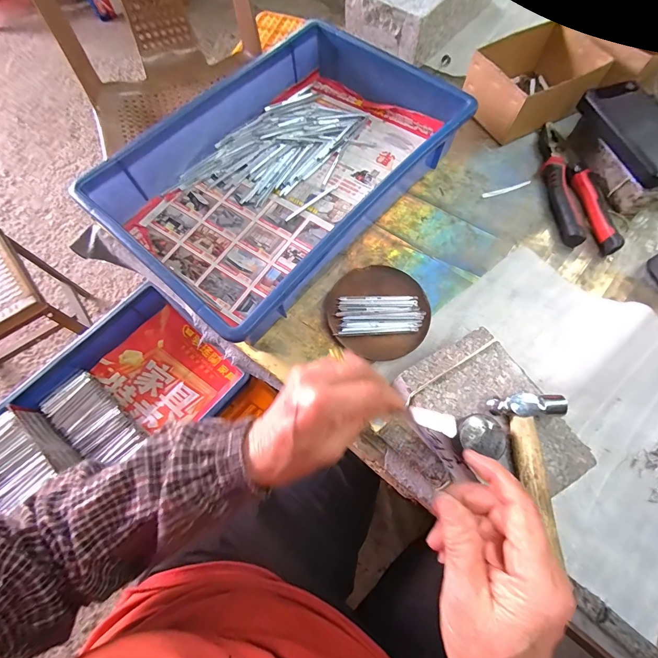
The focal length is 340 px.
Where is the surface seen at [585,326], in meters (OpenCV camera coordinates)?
(0.285, -0.003, 0.379)

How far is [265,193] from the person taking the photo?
46.5cm

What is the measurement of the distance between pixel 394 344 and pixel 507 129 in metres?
0.353

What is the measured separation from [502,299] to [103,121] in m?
0.817

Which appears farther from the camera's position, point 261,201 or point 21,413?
point 21,413

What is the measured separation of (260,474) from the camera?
23.9cm

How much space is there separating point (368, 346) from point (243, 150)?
1.101 ft

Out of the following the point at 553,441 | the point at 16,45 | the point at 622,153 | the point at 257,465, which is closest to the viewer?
the point at 257,465

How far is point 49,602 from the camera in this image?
229 millimetres

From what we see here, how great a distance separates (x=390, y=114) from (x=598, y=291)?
0.379 m

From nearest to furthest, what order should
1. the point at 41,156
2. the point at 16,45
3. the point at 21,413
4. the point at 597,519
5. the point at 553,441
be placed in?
the point at 553,441 → the point at 597,519 → the point at 21,413 → the point at 41,156 → the point at 16,45

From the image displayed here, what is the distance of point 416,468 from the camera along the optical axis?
338mm

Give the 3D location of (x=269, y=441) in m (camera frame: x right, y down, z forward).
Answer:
(-0.042, 0.079, 0.239)

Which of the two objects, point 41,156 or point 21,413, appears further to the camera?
point 41,156

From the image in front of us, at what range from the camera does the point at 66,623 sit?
26.4 centimetres

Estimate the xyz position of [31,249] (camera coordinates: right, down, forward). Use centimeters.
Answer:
(-94.8, -25.4, 108.5)

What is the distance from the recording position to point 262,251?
1.425ft

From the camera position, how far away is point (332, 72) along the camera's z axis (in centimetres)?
53.0

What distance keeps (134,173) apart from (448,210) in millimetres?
404

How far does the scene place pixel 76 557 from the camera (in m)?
0.232

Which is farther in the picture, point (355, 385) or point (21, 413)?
point (21, 413)

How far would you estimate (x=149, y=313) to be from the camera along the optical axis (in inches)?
27.14

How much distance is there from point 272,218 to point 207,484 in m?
0.334
